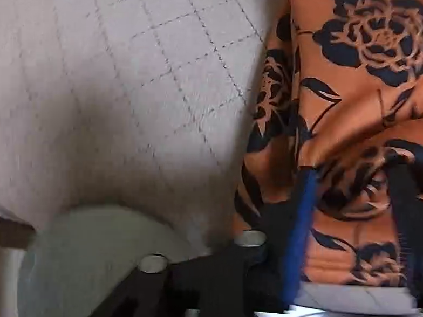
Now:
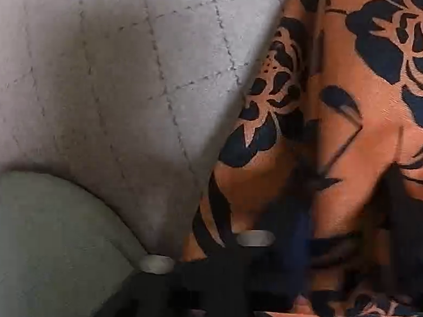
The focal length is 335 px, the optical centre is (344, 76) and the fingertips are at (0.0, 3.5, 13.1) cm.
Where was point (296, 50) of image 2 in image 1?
[281, 69]
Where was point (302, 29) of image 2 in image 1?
[283, 54]
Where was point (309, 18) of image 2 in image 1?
[286, 45]
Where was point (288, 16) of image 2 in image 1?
[271, 49]
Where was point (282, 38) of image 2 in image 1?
[270, 63]
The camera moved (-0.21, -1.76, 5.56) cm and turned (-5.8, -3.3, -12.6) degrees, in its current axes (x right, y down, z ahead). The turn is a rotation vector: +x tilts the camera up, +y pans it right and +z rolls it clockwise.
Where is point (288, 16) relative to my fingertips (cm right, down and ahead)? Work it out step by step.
Match in image 1: (271, 49)
Lens distortion: too large to triangulate
Estimated depth ≈ 14.2 cm
Right of the camera = (x - centre x) × depth / focal length = (288 - 344) × 14.2 / 335 = -2.4 cm
Down from the camera = (y - centre y) × depth / focal length = (16 - 76) × 14.2 / 335 = -2.5 cm
From the fingertips = (right, down, depth) - fingertips = (-2.4, -2.5, 14.2) - (0.0, 3.5, 13.1) = (-2.4, -6.0, 1.1) cm
Between the fingers? no
